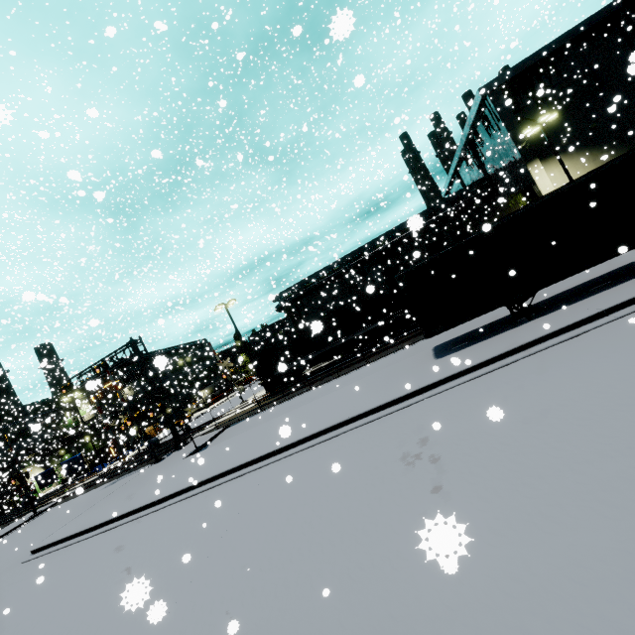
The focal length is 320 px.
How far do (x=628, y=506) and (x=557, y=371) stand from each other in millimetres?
4428

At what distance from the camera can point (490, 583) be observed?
3.40m

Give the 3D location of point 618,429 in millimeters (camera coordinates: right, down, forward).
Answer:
(4431, 1642, 4672)

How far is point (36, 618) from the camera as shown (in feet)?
26.5

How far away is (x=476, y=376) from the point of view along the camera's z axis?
30.4 feet

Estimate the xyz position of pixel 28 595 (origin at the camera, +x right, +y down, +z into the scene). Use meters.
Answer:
(-9.05, 8.70, 9.93)

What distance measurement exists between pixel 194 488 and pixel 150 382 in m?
14.3

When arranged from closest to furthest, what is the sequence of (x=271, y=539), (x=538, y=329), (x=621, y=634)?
(x=621, y=634)
(x=271, y=539)
(x=538, y=329)

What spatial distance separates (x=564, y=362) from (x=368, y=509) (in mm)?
5788

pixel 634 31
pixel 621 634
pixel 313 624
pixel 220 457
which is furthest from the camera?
pixel 634 31

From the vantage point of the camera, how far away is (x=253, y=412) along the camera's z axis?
2298 cm

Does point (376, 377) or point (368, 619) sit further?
point (376, 377)

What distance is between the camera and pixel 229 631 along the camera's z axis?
4.32 m

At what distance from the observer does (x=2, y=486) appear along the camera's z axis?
48469 mm

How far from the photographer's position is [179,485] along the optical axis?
12945 millimetres

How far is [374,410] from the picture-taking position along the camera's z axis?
10375 millimetres

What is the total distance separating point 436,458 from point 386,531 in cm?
188

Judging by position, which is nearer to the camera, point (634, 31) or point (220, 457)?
point (220, 457)

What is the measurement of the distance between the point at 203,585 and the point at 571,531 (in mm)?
6076

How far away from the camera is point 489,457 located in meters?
5.46

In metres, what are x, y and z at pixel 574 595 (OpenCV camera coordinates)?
(2.38, 2.58, 2.94)

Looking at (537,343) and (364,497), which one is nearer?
(364,497)

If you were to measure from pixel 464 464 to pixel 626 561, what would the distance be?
2.64 metres
